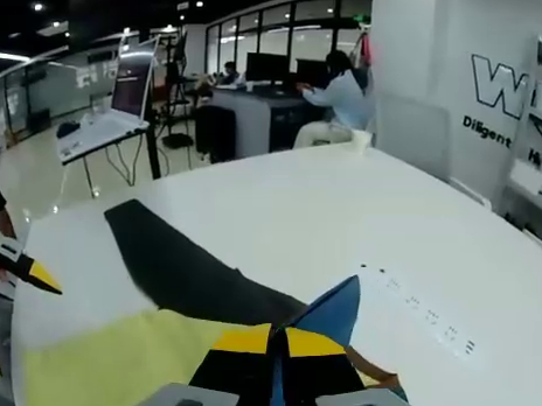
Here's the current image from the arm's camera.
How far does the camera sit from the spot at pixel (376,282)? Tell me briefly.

In this image, the depth of the spot at pixel (376,282) is roughly 34.4cm.

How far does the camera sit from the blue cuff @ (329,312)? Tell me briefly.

In this image, the depth of the blue cuff @ (329,312) is roughly 14.3cm.

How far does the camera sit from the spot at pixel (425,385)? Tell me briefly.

In this image, the depth of the spot at pixel (425,385) is roughly 19.2cm.

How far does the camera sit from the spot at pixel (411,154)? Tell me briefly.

In this image, the depth of the spot at pixel (411,154) is roughly 98.1cm.

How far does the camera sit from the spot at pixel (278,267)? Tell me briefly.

In this image, the depth of the spot at pixel (278,267) is roughly 36.6cm.

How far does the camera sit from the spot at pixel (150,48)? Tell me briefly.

In this image, the depth of the spot at pixel (150,48) is roughly 51.2cm.

